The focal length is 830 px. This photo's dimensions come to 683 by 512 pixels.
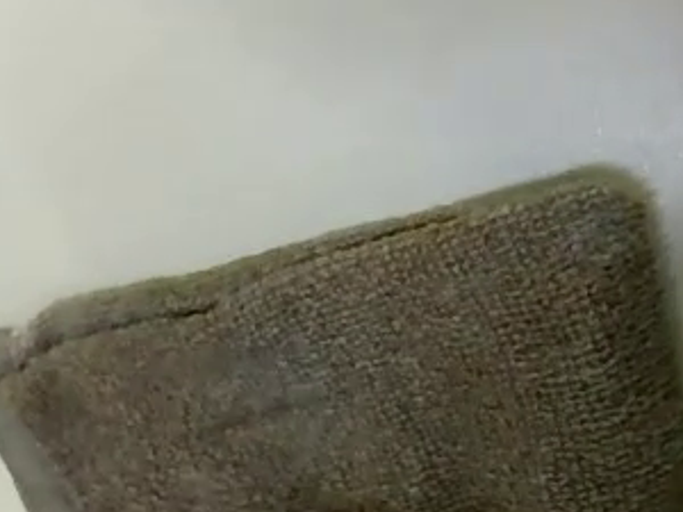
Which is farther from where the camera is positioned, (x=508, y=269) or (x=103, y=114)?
(x=103, y=114)

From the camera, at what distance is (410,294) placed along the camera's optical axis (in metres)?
0.13

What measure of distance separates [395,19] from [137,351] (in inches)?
3.18

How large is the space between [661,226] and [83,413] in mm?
123

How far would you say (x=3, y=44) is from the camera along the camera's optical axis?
0.550 ft

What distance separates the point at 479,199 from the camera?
13.2 centimetres

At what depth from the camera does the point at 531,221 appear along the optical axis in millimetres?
121

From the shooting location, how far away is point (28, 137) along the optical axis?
0.17 m

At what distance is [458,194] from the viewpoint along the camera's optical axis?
134 mm

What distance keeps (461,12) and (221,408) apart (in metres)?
0.08

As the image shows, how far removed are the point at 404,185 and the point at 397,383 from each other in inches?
1.31

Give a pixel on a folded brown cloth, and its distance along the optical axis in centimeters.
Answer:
(369, 469), 14.4 centimeters

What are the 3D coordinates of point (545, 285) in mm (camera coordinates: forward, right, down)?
(122, 30, 4)

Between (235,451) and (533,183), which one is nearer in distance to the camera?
(533,183)

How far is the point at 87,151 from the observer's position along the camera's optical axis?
16.5cm

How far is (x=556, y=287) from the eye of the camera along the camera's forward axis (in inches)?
4.77

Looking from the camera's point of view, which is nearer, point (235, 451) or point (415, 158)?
point (415, 158)

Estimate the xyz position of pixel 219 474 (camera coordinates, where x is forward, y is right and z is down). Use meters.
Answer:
(0.160, -0.024, 0.043)
